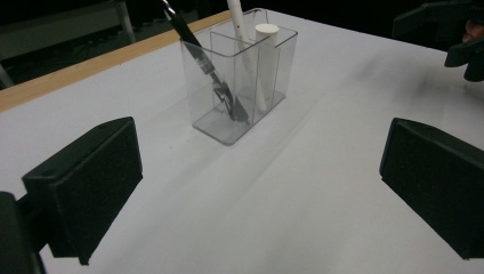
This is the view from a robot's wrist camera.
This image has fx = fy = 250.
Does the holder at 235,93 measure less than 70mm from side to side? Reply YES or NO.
NO
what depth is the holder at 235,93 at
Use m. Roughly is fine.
0.23m, roughly.
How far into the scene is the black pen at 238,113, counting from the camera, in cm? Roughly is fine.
Its depth is about 25cm.
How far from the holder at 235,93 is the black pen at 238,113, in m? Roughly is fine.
Close to 0.03m.
